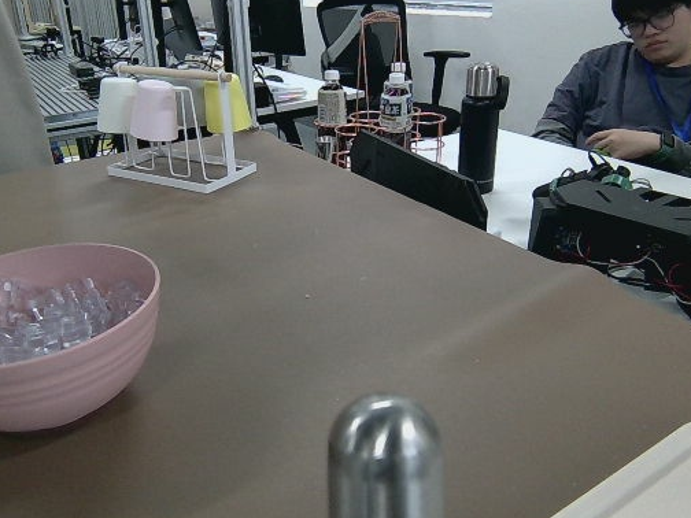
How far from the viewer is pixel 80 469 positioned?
46.0cm

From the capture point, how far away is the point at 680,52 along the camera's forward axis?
1.657 m

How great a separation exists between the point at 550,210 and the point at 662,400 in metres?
0.398

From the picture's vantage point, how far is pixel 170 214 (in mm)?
913

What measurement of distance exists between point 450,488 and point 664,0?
1598 millimetres

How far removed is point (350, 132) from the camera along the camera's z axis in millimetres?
1323

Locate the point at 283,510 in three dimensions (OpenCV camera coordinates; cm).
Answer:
(-4.1, 16.7, 42.3)

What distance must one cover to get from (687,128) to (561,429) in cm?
143.9

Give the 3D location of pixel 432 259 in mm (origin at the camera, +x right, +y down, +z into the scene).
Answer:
(104, 1, 758)

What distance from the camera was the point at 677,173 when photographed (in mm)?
1549

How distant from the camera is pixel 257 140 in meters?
1.268

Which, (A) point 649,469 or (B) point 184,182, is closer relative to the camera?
(A) point 649,469

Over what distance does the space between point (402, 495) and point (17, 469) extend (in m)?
0.428

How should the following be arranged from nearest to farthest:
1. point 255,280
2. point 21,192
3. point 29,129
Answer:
1. point 255,280
2. point 21,192
3. point 29,129

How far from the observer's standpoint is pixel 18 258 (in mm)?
573

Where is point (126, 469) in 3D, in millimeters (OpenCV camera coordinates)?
(-158, 152, 459)

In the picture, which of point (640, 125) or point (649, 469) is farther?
point (640, 125)

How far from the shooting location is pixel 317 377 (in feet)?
1.814

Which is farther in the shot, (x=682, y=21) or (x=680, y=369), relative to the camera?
(x=682, y=21)

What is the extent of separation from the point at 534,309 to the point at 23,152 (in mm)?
1447

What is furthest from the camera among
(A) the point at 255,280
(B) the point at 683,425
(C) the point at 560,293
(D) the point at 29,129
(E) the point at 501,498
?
(D) the point at 29,129

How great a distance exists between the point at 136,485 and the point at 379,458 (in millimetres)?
367

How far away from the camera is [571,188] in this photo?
2.972ft
